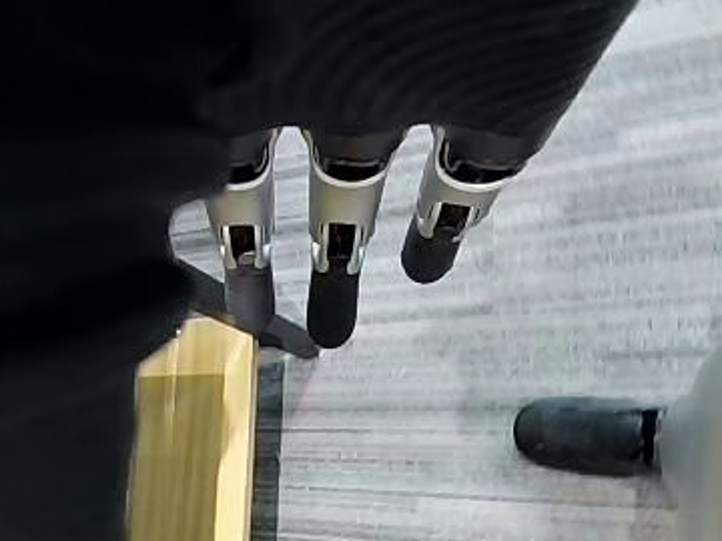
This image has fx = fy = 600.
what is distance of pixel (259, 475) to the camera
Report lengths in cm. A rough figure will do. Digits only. 62
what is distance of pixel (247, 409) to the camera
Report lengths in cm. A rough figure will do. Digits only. 55
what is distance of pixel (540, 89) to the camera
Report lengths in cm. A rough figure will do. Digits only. 8
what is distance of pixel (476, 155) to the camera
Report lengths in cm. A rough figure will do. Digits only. 12
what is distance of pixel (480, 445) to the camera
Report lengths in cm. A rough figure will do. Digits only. 56
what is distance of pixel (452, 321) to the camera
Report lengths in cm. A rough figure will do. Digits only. 60
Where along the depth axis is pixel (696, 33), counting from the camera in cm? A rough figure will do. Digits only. 60
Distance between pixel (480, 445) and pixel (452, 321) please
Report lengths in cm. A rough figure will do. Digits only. 12
